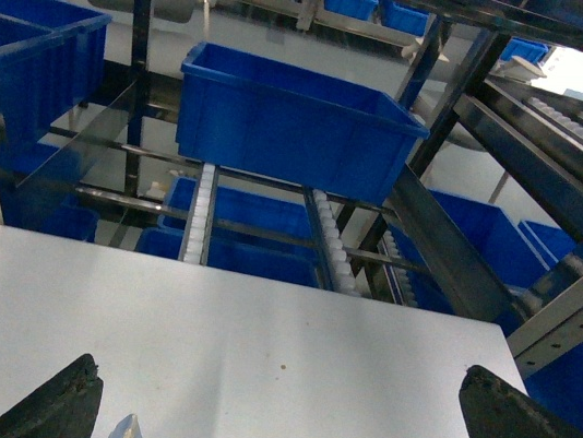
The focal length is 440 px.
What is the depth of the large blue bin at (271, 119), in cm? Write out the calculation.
True size ≈ 43.1 cm
Endpoints: (183, 95), (406, 156)
Size in the image = sqrt((406 - 183)^2 + (156 - 95)^2) = 231 px
Depth = focal length * true size / size in the image = 440 * 43.1 / 231 = 82.1 cm
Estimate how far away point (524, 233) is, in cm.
129.6
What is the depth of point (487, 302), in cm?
62.1
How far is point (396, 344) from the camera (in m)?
0.470
